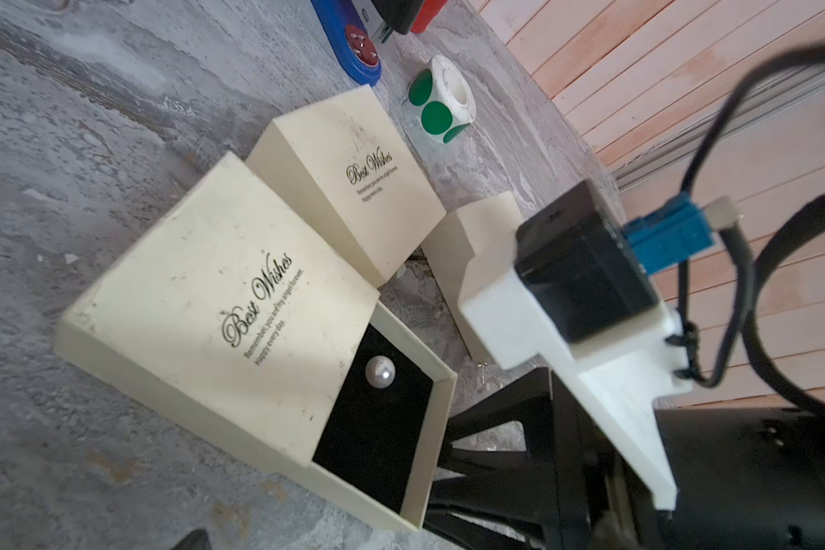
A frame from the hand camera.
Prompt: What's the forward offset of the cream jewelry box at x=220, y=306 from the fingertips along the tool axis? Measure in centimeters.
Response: about 4.8 cm

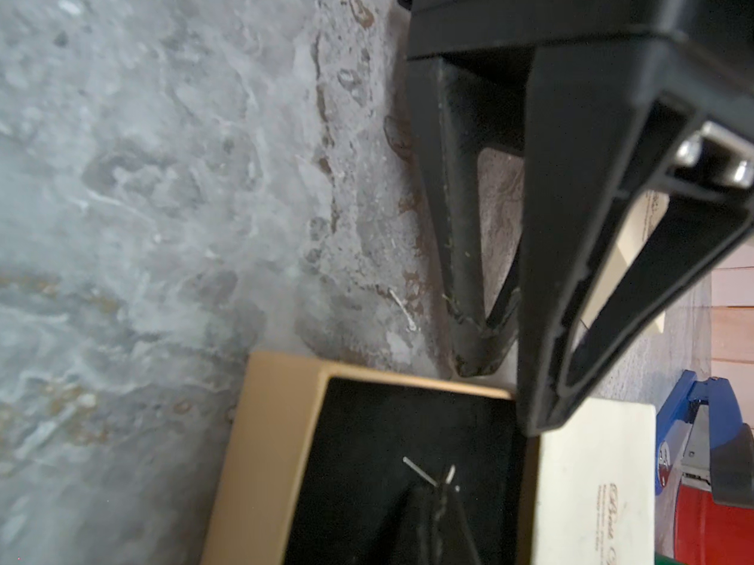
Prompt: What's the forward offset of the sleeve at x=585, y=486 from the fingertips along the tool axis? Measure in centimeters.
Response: about 2.2 cm

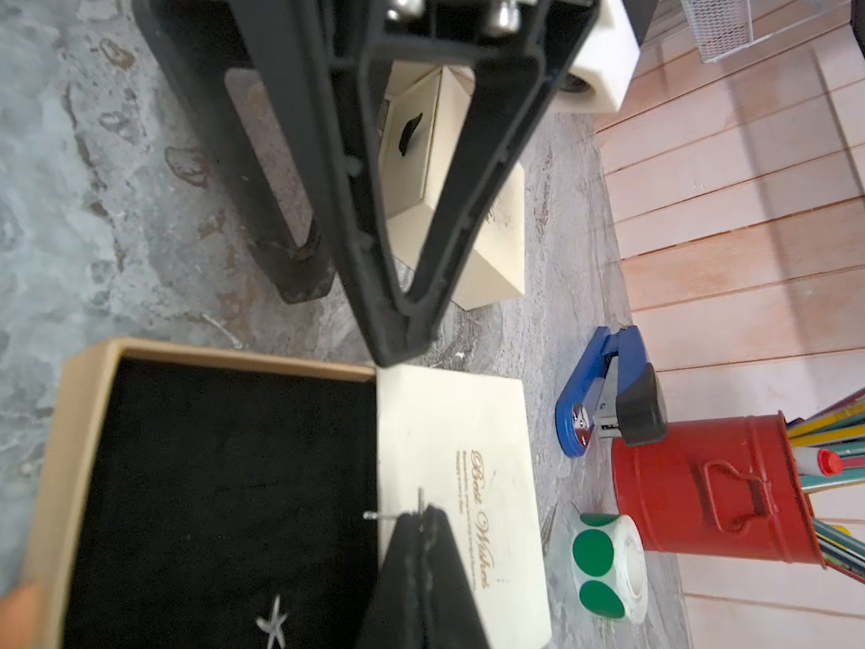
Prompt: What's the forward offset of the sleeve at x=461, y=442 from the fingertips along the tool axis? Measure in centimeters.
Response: about 5.3 cm

